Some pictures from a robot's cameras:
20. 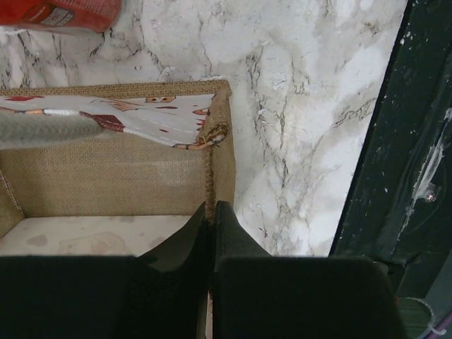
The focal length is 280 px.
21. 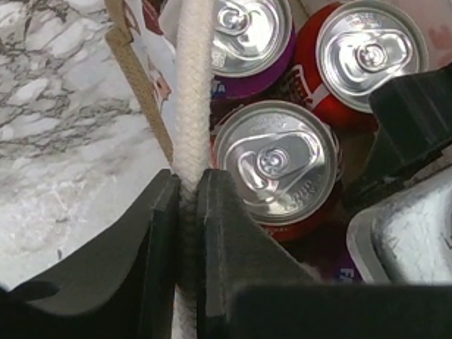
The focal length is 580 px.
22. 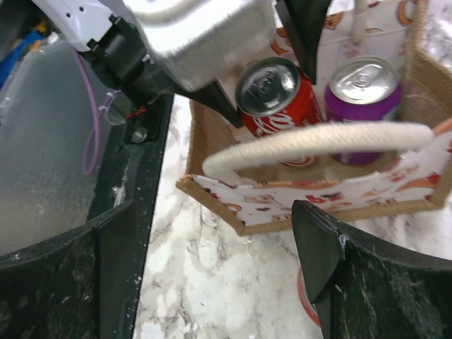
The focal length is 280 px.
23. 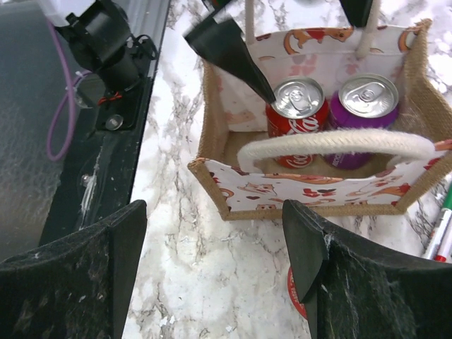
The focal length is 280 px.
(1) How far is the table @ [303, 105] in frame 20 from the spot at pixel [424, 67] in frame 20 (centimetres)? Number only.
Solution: 10.3
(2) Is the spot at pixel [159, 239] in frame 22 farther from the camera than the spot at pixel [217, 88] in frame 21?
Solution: Yes.
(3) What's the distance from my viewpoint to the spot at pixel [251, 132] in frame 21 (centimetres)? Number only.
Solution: 25.0
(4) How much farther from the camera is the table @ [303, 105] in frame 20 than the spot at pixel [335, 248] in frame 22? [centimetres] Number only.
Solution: 15.0
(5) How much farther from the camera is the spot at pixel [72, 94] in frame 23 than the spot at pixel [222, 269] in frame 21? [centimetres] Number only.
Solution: 41.6
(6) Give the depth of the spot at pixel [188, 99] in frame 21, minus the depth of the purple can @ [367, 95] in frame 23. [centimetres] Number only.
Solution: -12.3
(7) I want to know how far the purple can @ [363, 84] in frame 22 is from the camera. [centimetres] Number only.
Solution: 24.0
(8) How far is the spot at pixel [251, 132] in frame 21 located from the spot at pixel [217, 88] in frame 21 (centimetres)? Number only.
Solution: 2.6
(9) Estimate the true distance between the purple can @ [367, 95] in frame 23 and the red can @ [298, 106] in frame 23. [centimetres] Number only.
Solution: 6.7
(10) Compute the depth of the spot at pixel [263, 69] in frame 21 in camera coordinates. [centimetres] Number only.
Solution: 25.1
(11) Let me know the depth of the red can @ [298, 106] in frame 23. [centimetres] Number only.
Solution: 27.5
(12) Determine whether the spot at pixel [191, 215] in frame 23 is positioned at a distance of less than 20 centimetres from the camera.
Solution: No.
